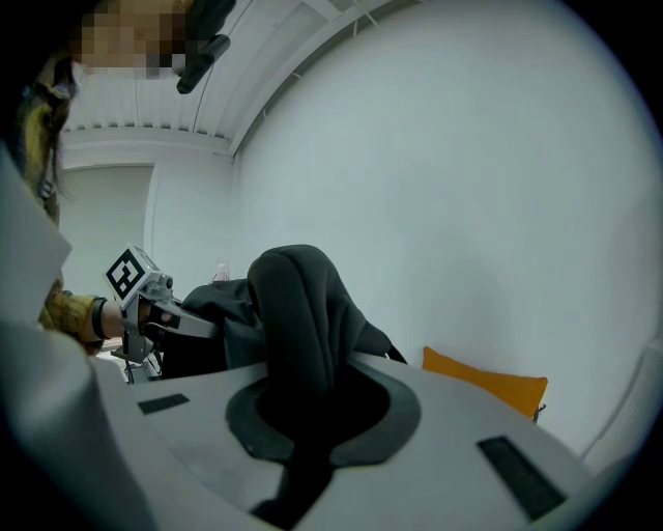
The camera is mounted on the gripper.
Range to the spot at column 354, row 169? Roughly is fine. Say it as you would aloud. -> five hundred eighty-three millimetres
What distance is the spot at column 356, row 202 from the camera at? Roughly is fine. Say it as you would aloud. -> five hundred eighty-nine millimetres
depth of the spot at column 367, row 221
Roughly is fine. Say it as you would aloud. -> five hundred sixty-four millimetres
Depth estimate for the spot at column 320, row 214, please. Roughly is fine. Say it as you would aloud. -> seven hundred twenty-four millimetres
